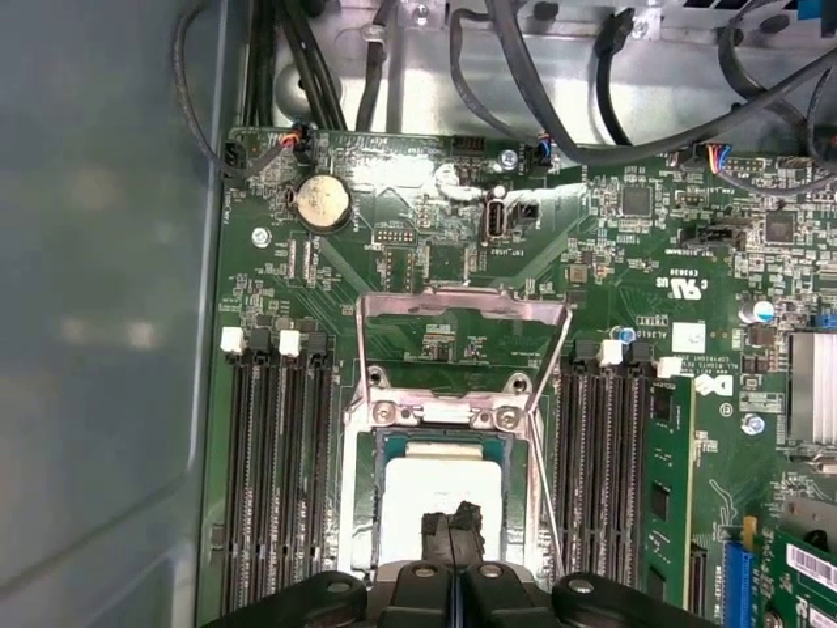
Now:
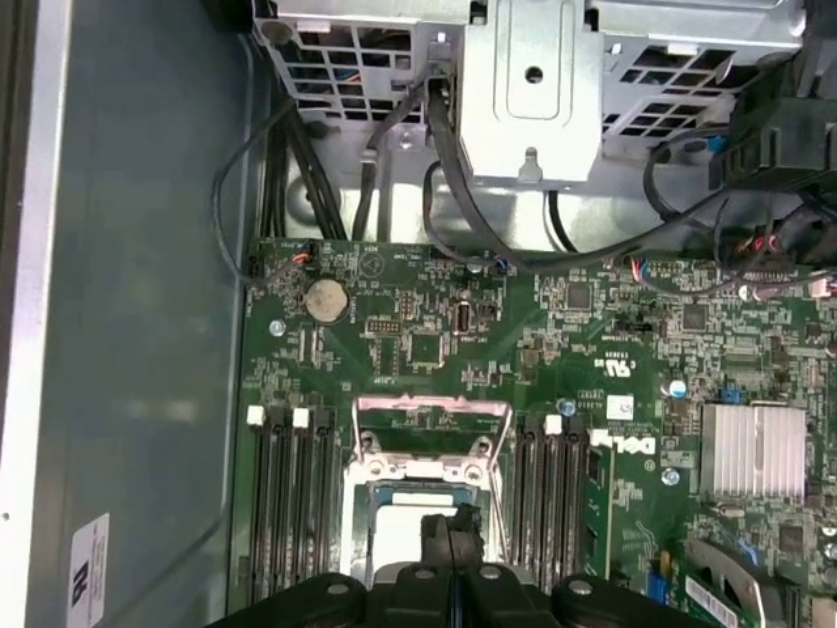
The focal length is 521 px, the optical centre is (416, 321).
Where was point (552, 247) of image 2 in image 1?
[601, 144]
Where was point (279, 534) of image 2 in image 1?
[262, 495]
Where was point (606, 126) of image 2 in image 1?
out of view
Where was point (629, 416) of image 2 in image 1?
[700, 349]
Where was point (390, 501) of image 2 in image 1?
[402, 453]
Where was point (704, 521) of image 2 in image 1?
[794, 480]
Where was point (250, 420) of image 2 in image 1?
[225, 346]
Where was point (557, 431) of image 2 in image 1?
[616, 360]
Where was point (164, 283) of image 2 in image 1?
[94, 119]
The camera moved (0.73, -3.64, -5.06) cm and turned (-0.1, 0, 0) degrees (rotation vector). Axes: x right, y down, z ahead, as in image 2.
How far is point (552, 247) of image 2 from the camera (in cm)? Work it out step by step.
In image 1: (601, 144)
Lens distortion: small
Without the rotation = (601, 144) rotated by (0.1, 0, 0) degrees = (601, 143)
Disparity in y = 143 - 247 = -104 px
Pixels from centre = 143 - 321 = -178 px
Depth = (focal length * move down - pixels from centre * move ahead) / disparity = (521 * (-3.64) - (-178) * (-5.06)) / (-104) = (-1896.44 - 900.68) / (-104) = -2797.12 / (-104) = 26.9 cm
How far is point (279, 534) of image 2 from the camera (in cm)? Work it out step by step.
In image 1: (262, 495)
Lens distortion: small
Without the rotation = (262, 495) rotated by (0.1, 0, 0) degrees = (262, 494)
Disparity in y = 494 - 534 = -40 px
Pixels from centre = 494 - 321 = 173 px
Depth = (focal length * move down - pixels from centre * move ahead) / disparity = (521 * (-3.64) - 173 * (-5.06)) / (-40) = (-1896.44 - (-875.38)) / (-40) = -1021.06 / (-40) = 25.5 cm
